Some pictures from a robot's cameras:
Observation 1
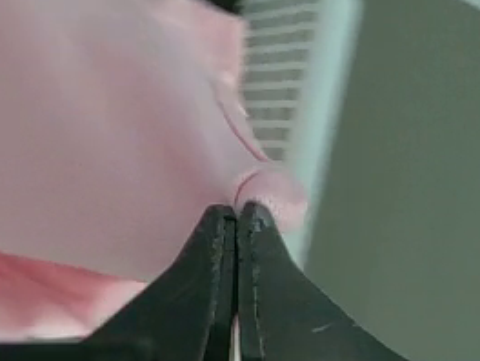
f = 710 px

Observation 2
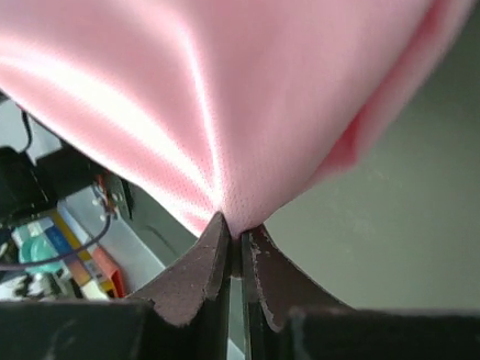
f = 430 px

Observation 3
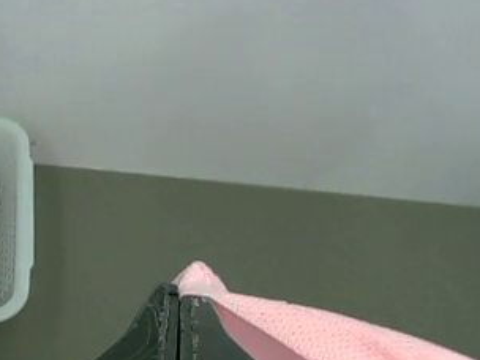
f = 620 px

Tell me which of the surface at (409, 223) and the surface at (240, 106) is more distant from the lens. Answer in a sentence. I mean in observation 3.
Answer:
Comparing the surface at (240, 106) and the surface at (409, 223), the more distant object is the surface at (409, 223).
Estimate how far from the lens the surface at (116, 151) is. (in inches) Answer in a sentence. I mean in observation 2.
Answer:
The surface at (116, 151) is at a depth of 6.2 inches.
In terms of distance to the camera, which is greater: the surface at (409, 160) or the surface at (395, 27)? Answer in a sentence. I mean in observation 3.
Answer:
Seen from the camera, of the surface at (409, 160) and the surface at (395, 27) the further one is the surface at (409, 160).
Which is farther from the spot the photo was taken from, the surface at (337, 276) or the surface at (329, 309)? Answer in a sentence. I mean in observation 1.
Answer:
Of the surface at (337, 276) and the surface at (329, 309), the more distant from the viewpoint is the surface at (337, 276).
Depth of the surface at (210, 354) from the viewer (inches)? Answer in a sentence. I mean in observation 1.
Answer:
The surface at (210, 354) appears at a camera distance of 3.1 inches.
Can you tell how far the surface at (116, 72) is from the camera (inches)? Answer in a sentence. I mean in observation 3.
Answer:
The distance between the lens and the surface at (116, 72) is 28.1 inches.
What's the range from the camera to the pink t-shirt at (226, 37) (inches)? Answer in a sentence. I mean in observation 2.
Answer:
The camera is separated from the pink t-shirt at (226, 37) by 5.0 inches.
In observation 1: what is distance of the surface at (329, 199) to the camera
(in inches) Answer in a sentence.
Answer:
The distance from the camera to the surface at (329, 199) is 18.1 inches.
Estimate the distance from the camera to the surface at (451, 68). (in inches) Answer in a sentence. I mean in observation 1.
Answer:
Seen from the camera, the surface at (451, 68) lies at a depth of 19.7 inches.
